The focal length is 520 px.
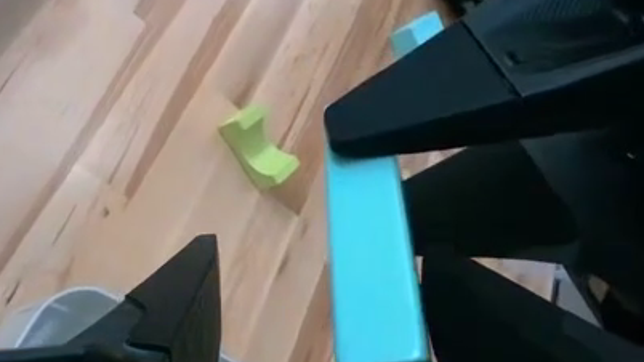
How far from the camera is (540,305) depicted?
0.261 feet

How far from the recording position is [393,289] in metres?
0.086

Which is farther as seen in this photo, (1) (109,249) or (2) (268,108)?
(2) (268,108)

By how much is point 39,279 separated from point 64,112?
0.107 meters

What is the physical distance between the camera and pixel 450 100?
9.9 cm

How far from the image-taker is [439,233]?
12.9 cm

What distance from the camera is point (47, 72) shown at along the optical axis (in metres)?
0.324

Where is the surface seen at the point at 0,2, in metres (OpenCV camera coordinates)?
(-0.199, -0.111, 0.311)

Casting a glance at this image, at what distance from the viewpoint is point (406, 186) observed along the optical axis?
0.448 feet

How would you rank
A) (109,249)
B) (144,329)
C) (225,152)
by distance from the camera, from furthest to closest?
(225,152), (109,249), (144,329)

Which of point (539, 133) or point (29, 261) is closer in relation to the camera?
point (539, 133)

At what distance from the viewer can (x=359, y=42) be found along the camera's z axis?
539mm

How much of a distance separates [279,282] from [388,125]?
1.131ft

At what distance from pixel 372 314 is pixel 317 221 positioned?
15.04 inches

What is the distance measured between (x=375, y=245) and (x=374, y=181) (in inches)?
0.54

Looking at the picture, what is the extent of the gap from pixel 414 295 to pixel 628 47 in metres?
0.062

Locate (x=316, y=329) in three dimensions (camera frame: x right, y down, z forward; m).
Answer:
(-0.005, 0.128, 0.449)

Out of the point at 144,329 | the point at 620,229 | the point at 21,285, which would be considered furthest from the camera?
the point at 21,285

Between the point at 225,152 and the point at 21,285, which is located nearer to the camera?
the point at 21,285

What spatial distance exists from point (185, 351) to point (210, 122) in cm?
34.8

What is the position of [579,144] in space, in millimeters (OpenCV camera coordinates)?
(71, -10, 146)

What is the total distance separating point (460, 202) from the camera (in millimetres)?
133

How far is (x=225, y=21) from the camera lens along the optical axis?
1.399 feet
